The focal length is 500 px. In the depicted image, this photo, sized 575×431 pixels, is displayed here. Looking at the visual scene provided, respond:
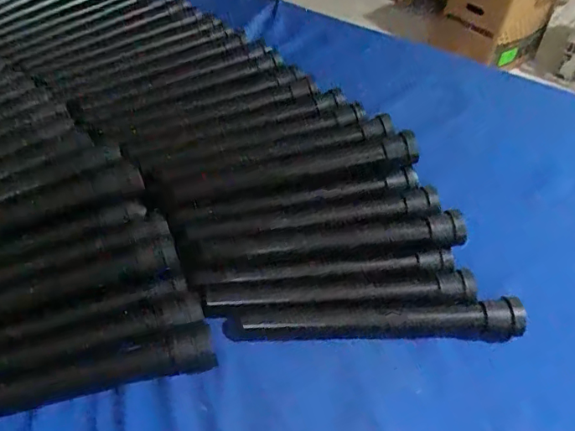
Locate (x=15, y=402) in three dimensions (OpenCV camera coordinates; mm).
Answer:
(-214, 147, 396)

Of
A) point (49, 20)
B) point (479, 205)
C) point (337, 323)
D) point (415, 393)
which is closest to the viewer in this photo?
point (415, 393)

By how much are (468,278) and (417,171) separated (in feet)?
0.387

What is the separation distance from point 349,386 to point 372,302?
0.082 m

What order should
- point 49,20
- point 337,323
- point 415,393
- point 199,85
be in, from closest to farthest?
point 415,393 < point 337,323 < point 199,85 < point 49,20

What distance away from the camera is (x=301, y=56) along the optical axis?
70.9cm

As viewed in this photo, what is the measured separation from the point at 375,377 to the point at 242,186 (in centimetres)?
21.4

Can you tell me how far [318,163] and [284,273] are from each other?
0.119m

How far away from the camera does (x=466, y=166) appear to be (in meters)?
0.526

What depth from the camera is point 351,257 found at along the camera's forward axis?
0.480 m

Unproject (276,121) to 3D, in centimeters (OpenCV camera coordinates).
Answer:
(-1.2, -10.2, 54.6)

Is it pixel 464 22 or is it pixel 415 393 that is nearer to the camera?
pixel 415 393

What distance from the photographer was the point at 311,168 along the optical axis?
1.658 feet

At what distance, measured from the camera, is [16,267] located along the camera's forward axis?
1.444 feet

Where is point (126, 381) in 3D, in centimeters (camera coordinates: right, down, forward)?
(-13.3, 13.7, 41.4)

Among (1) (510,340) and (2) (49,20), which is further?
(2) (49,20)

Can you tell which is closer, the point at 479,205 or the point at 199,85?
the point at 479,205

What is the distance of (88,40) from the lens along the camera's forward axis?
2.172 feet

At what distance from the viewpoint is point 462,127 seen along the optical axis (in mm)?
573

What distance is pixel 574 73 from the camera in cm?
194.9

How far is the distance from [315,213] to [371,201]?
0.058m

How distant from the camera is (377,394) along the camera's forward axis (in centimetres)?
40.9

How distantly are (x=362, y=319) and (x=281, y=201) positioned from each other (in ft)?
0.445
